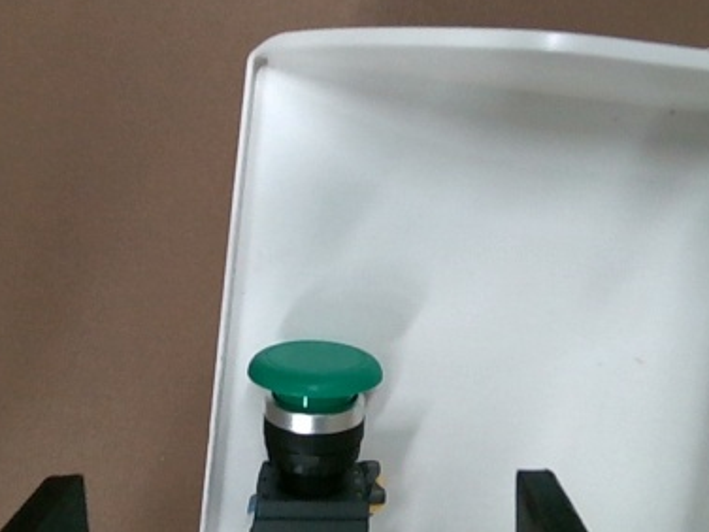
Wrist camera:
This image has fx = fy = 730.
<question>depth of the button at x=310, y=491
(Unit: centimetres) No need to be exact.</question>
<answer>That's 21 cm.</answer>
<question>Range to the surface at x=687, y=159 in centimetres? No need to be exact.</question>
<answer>Maybe 22 cm.</answer>
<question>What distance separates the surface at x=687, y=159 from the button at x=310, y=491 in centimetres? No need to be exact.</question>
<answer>Approximately 15 cm.</answer>
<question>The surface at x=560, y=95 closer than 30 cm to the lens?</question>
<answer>Yes.</answer>
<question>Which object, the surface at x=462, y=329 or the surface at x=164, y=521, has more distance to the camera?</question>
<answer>The surface at x=164, y=521 sits farther back.</answer>
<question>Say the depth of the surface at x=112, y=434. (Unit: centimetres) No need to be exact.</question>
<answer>Its depth is about 32 cm.</answer>
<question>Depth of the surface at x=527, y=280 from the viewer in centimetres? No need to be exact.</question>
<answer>I'd say 23 cm.</answer>
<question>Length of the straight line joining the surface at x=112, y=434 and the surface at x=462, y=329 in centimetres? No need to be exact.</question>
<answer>Approximately 17 cm.</answer>
